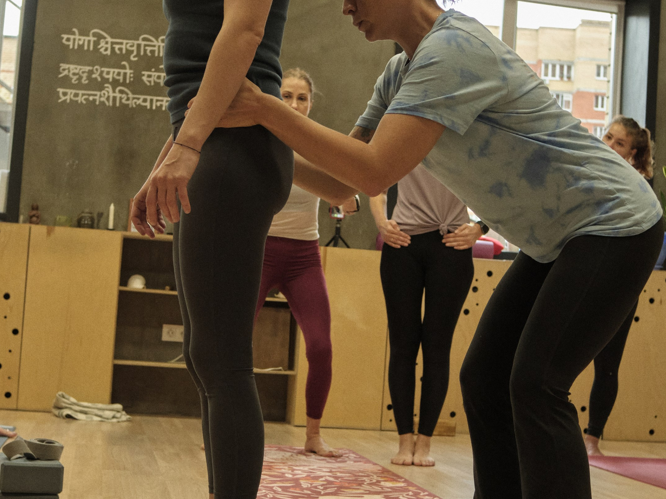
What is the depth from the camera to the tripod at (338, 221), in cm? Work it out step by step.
Edge pixels: (338, 206), (336, 246)
Physical size across the view ~ 22.3 cm
Size in the image = sqrt((338 - 336)**2 + (246 - 206)**2) = 40 px
Focal length ~ 1230 px
Distance from the camera = focal length * physical size / size in the image = 1230 * 22.3 / 40 = 685.7 cm
